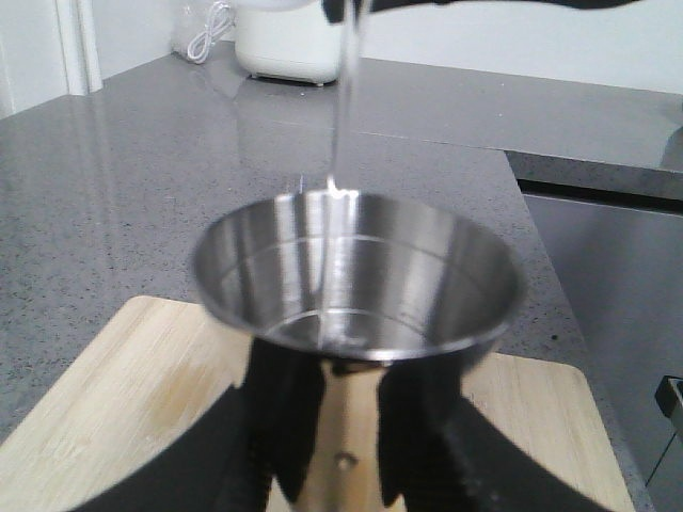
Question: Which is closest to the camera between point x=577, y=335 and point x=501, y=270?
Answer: Point x=501, y=270.

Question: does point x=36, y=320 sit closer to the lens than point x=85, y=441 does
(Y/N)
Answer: N.

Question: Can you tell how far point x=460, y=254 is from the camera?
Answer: Approximately 4.4 inches.

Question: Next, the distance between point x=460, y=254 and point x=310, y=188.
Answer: Approximately 17.6 inches.

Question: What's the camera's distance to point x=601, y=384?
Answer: Approximately 12.9 inches.

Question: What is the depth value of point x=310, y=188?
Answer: Approximately 21.7 inches.

